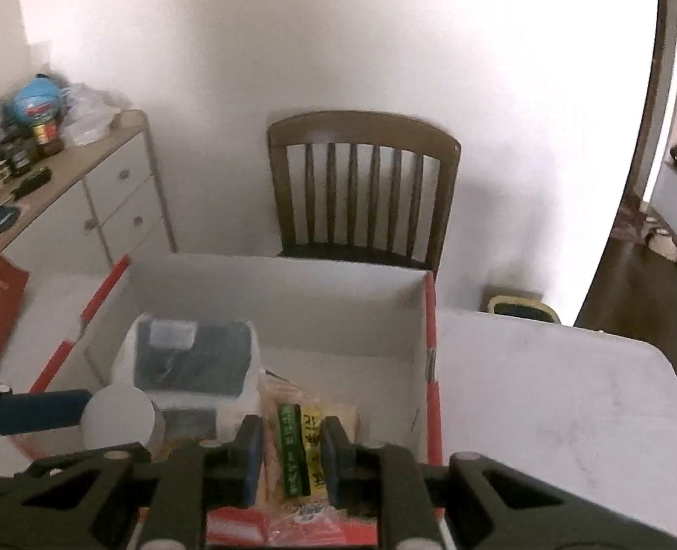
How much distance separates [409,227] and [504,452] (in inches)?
31.85

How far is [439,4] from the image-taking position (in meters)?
0.815

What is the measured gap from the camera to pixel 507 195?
3.533ft

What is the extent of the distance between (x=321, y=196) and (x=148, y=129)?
506 mm

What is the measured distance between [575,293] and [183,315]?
1219 millimetres

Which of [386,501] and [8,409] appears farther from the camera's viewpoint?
[8,409]

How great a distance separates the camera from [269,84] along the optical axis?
0.975 m

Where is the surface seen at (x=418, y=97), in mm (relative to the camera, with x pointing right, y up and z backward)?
(195, 421, -957)

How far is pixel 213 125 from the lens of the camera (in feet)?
3.440

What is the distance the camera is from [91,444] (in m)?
0.159

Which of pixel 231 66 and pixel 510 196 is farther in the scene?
pixel 510 196

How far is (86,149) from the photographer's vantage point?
896mm

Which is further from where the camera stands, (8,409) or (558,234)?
(558,234)

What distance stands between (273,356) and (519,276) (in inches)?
39.74

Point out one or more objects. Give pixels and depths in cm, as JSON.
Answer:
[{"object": "snack packet", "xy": [296, 451], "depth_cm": 12.7}]

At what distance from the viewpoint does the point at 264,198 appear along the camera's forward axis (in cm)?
116.7

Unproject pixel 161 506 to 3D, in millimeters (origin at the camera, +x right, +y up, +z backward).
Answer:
(-30, -39, -62)

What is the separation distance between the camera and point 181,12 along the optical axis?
0.864 metres
